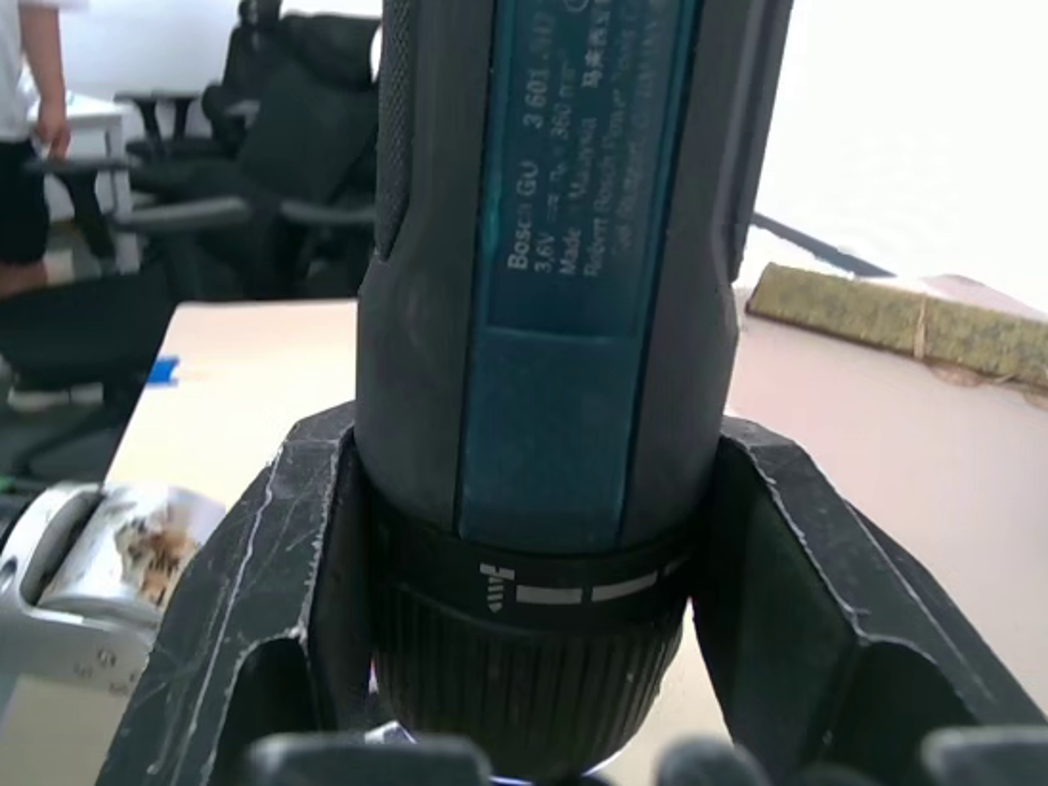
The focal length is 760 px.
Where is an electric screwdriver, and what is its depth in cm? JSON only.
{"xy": [582, 44], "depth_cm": 5.7}
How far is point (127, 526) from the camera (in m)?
0.229
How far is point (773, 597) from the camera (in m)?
0.066
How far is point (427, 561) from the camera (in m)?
0.072
